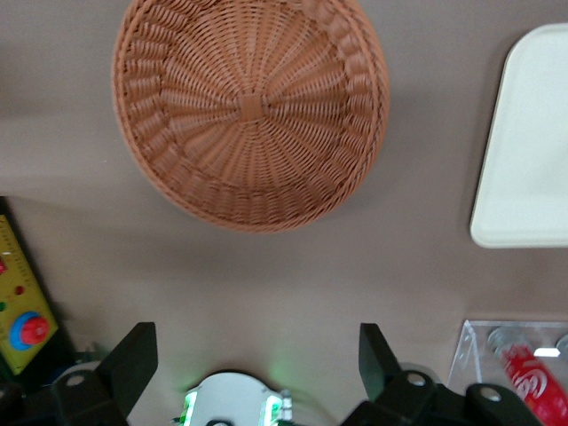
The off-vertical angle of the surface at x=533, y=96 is 89 deg.
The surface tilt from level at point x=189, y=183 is 59 deg.
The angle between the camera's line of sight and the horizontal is 62 deg.
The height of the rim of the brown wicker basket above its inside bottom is 5 centimetres.
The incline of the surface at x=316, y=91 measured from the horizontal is 2 deg.
